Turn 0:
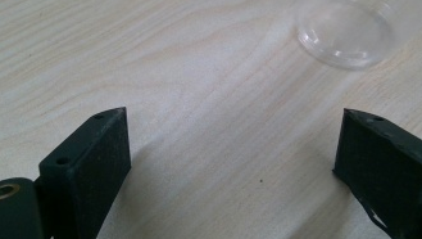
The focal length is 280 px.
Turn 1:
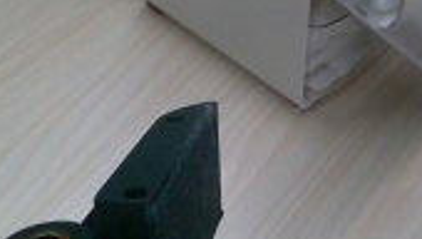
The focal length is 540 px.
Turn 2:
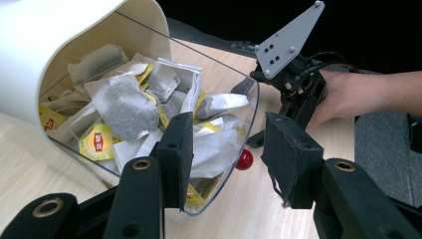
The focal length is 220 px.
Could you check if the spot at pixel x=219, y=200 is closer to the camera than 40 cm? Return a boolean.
true
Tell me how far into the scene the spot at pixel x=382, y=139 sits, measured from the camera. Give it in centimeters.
111 cm
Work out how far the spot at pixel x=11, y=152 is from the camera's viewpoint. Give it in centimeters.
31 cm
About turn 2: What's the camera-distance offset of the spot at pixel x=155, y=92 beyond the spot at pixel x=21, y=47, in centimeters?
9 cm
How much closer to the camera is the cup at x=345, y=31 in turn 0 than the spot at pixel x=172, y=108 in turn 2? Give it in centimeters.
8 cm
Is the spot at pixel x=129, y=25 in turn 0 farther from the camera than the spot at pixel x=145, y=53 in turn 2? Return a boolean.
false
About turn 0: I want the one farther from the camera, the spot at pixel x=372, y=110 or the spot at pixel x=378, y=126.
the spot at pixel x=372, y=110
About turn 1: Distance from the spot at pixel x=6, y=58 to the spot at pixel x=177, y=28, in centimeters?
11 cm
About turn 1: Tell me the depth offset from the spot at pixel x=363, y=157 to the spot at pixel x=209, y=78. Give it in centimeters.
5 cm
